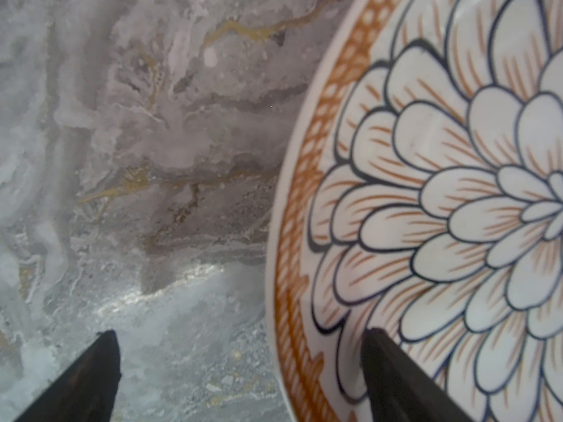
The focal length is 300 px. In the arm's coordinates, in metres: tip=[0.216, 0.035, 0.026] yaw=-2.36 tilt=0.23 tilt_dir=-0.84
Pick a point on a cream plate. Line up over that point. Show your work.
Cream plate: pixel (468, 227)
Spot straight below the gripper: (238, 307)
Gap right in the picture ~ 0.074 m
Gap up in the picture ~ 0.034 m
Picture right, in the arm's axes = (cos(yaw), sin(yaw)) = (cos(-2.36), sin(-2.36)) = (-0.710, -0.704)
Picture up, in the arm's axes = (-sin(yaw), cos(yaw)) = (0.704, -0.710)
Move = gap right * picture right + gap up * picture up = 0.074 * (-0.710, -0.704) + 0.034 * (0.704, -0.710) = (-0.029, -0.076) m
Goal = tip + move = (0.216, 0.035) + (-0.029, -0.076) = (0.187, -0.041) m
Distance to move = sqrt((-0.029)**2 + (-0.076)**2) = 0.081 m
Lined up before the move (within 0.02 m)? 0.081 >= 0.02, so no
